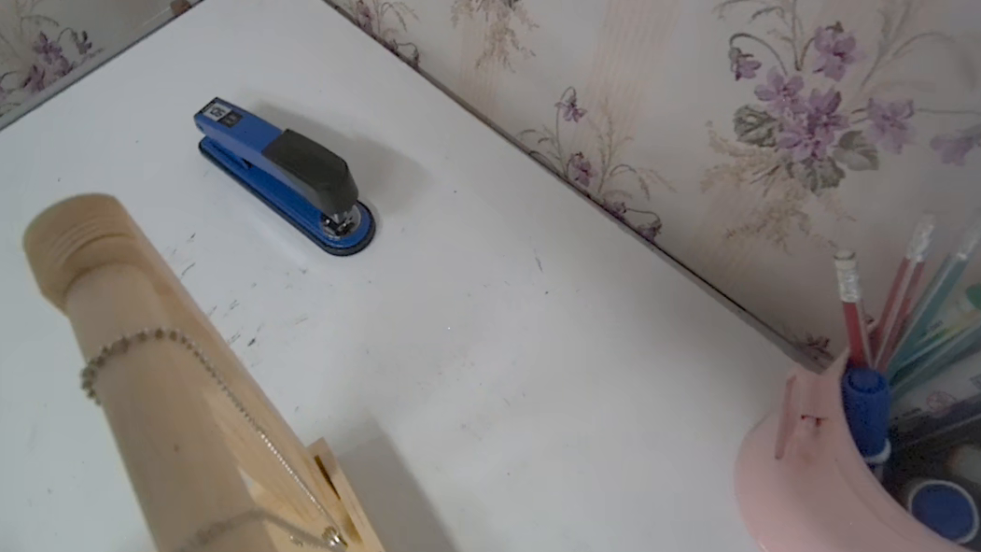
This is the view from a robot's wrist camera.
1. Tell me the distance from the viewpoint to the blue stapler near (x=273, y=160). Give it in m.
That's 0.405m.
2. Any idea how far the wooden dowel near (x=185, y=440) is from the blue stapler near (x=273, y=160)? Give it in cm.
It's about 30.8cm.
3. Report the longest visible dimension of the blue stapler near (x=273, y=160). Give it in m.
0.149m, roughly.
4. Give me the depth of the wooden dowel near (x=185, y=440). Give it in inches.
Maybe 4.6in.
